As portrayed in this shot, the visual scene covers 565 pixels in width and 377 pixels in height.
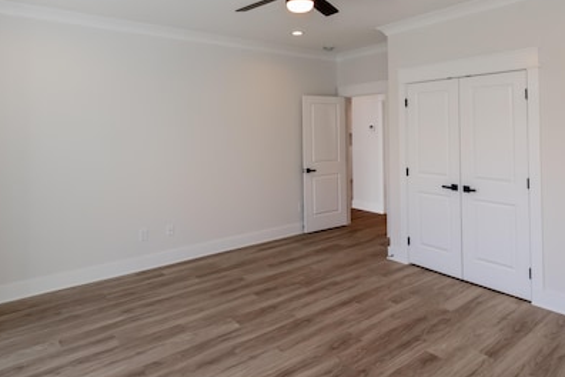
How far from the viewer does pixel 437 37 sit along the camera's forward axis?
3.85m

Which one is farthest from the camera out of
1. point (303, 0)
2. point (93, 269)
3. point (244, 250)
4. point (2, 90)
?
point (244, 250)

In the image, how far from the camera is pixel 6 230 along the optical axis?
3.67 m

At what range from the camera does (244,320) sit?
3.30m

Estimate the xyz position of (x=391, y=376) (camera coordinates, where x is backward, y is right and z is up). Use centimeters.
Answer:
(-253, 70, -117)

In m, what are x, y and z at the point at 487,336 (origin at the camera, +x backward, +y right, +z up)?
(-2.97, 1.55, -1.10)

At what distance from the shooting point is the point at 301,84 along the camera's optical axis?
561cm

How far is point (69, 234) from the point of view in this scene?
4015 mm

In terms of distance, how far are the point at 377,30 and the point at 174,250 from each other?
12.1ft

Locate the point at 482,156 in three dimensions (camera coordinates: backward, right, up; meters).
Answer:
(-3.67, 1.98, 0.33)

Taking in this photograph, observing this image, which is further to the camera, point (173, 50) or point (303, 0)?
point (173, 50)

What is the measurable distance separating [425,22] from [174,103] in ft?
9.97

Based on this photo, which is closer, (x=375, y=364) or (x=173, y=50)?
(x=375, y=364)

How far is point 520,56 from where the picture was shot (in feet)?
10.7

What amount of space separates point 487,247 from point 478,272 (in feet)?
0.91

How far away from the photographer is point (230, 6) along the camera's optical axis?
3.55m

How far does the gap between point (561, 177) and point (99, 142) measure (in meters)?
4.47

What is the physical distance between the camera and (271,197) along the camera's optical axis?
5505mm

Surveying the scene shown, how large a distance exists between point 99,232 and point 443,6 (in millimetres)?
4319

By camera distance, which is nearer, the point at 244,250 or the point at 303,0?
the point at 303,0

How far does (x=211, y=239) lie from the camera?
4.99 meters

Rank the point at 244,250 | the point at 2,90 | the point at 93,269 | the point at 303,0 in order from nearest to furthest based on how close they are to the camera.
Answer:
1. the point at 303,0
2. the point at 2,90
3. the point at 93,269
4. the point at 244,250

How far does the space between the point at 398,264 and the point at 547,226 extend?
5.29 ft
